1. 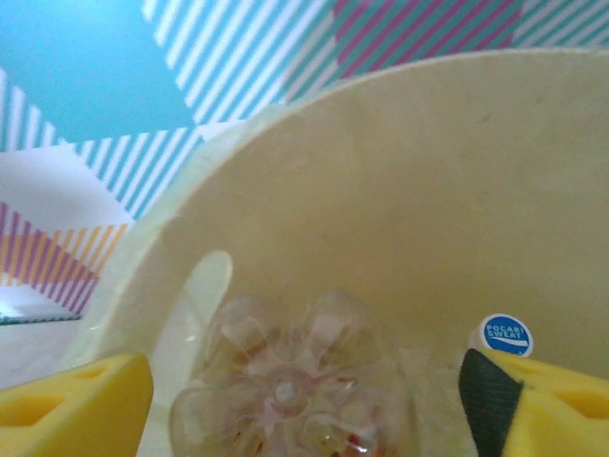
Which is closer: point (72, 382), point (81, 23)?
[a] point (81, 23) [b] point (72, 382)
b
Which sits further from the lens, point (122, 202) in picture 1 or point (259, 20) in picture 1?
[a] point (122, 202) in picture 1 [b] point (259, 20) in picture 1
a
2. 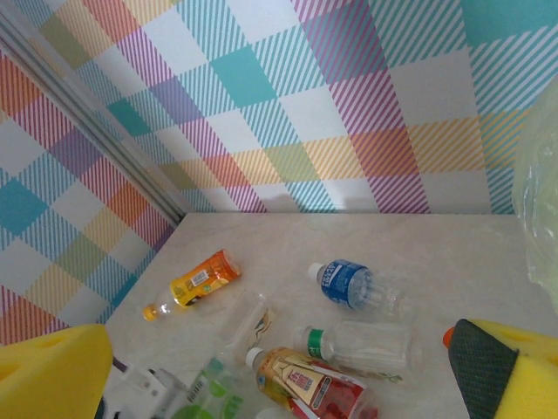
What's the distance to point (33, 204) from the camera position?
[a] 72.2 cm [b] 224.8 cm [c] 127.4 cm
a
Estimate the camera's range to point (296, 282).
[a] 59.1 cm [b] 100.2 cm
a
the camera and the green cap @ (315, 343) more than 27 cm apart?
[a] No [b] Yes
b
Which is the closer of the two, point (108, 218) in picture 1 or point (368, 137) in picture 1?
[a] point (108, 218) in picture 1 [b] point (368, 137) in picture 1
b
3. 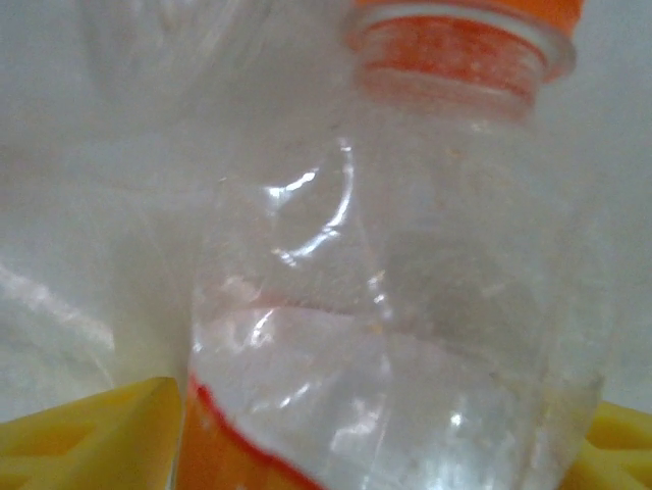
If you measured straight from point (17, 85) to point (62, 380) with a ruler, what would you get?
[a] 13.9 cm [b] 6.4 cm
b
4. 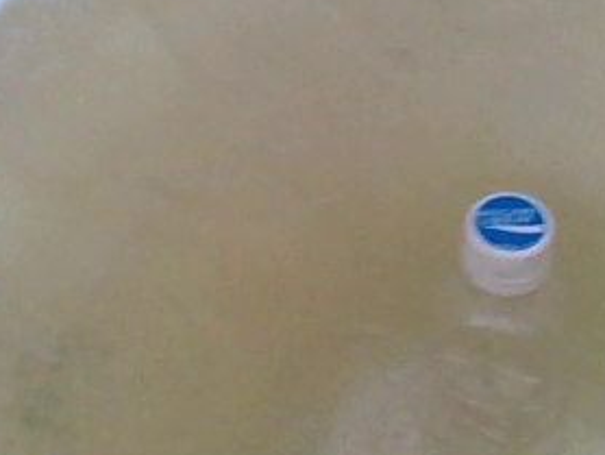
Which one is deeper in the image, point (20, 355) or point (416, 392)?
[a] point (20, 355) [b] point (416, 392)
b
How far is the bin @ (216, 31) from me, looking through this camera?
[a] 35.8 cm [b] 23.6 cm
b
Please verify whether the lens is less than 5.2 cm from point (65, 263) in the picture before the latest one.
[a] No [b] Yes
a
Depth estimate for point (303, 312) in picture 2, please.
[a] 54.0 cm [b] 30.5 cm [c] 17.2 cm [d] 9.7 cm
a
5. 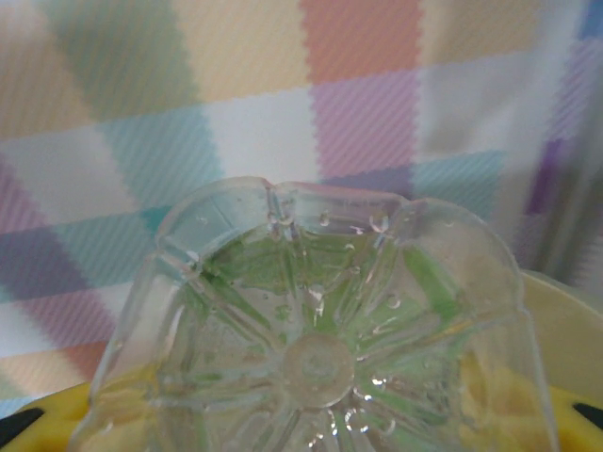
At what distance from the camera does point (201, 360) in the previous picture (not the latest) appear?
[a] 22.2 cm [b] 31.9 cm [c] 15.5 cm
b
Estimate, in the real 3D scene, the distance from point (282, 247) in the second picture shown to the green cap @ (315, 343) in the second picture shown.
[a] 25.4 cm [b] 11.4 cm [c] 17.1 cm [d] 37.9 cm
a
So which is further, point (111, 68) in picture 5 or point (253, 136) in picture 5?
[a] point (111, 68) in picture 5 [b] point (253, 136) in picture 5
b
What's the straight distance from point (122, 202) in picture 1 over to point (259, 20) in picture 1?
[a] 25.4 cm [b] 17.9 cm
b
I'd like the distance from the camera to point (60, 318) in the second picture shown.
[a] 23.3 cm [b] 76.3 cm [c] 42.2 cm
b
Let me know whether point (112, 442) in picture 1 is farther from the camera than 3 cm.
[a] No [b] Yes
b
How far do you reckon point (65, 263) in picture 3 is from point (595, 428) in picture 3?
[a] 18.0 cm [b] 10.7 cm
b
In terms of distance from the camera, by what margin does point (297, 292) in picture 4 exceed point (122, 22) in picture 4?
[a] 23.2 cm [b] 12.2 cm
b
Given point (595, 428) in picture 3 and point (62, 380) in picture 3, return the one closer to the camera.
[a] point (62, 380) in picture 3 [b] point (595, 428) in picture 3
b
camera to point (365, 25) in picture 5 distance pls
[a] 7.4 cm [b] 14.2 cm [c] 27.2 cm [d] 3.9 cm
c
